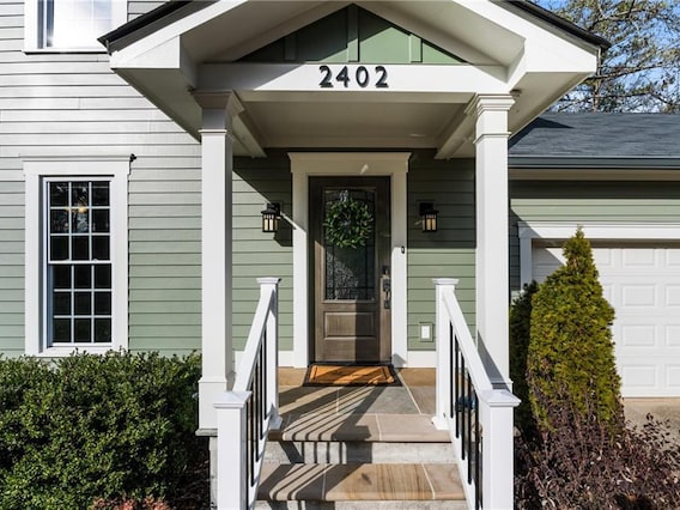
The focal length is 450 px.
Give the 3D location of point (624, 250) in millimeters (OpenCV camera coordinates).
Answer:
(3356, -50, 5211)

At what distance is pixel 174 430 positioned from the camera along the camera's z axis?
3.18m

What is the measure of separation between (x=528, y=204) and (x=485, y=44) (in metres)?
2.69

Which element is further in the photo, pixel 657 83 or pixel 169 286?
pixel 657 83

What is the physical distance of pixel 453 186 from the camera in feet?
16.7

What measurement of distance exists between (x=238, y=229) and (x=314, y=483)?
2998 millimetres

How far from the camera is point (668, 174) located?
5.01 meters

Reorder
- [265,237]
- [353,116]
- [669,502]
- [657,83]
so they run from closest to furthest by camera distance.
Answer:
[669,502] < [353,116] < [265,237] < [657,83]

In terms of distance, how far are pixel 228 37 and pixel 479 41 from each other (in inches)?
63.7

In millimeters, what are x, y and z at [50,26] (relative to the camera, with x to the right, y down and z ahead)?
(-3318, -2619, 5180)

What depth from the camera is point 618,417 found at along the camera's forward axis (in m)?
3.08

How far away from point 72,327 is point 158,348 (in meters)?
1.01

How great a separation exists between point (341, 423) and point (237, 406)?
4.06 feet

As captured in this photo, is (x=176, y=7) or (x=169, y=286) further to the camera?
(x=169, y=286)

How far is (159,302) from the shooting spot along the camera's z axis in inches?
202

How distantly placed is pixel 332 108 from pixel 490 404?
8.81 feet

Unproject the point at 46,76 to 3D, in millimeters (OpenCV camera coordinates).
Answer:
(-3337, -2034, 5126)

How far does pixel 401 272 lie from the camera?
198 inches

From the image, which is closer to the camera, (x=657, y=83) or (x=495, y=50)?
(x=495, y=50)

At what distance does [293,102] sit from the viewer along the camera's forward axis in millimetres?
3448

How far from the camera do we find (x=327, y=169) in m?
4.96

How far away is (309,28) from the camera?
2965 millimetres

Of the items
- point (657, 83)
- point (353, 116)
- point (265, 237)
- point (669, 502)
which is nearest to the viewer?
point (669, 502)
